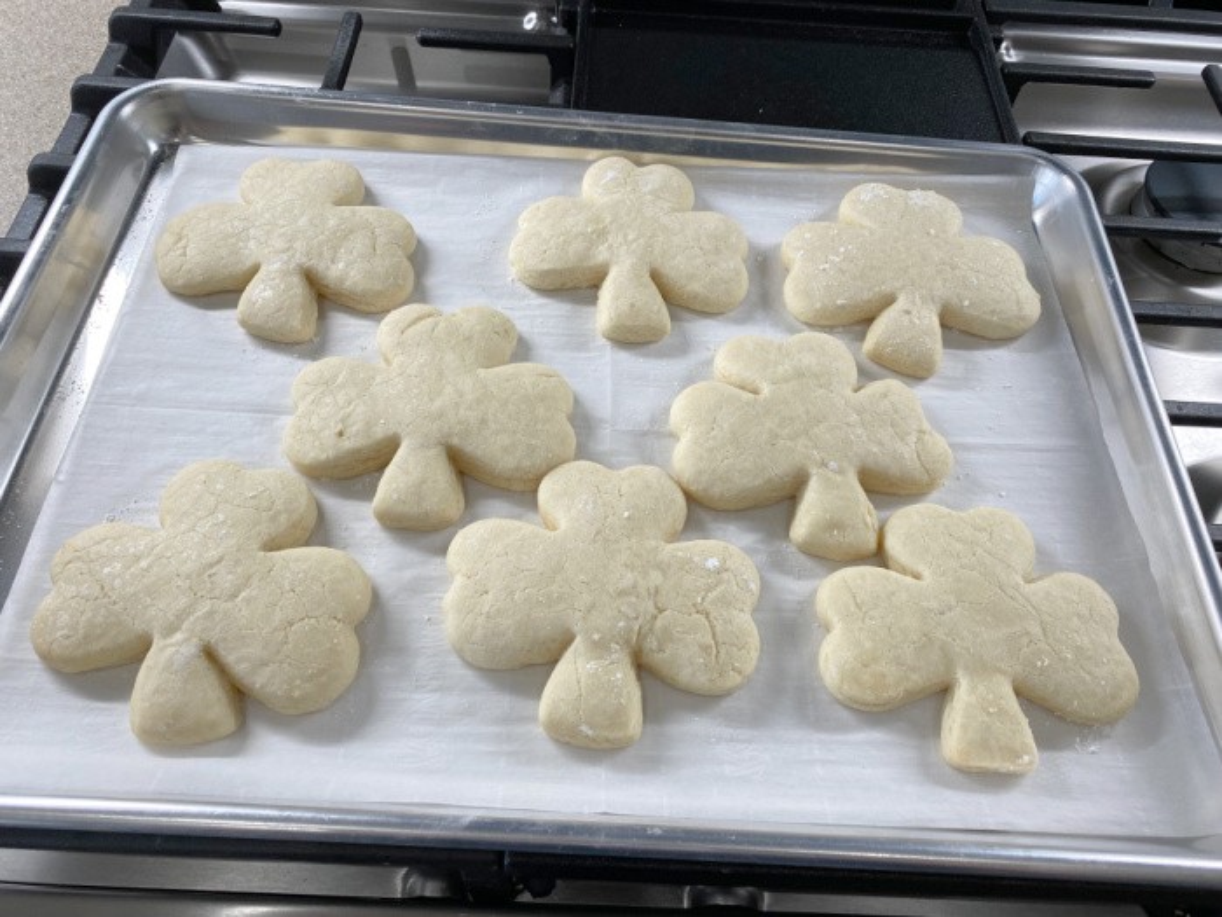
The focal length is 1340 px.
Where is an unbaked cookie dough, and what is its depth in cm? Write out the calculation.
Pixel: (208, 605)
Edge pixels: (34, 622), (369, 591)
Apparent size = sqrt((369 - 34)^2 + (622 - 591)^2) = 336 px
Actual size ≈ 12.0 cm
Distance from the camera = focal length * actual size / apparent size = 1340 * 12.0 / 336 = 47.9 cm
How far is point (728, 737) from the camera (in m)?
0.476
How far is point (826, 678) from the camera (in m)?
0.487
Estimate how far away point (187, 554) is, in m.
0.490
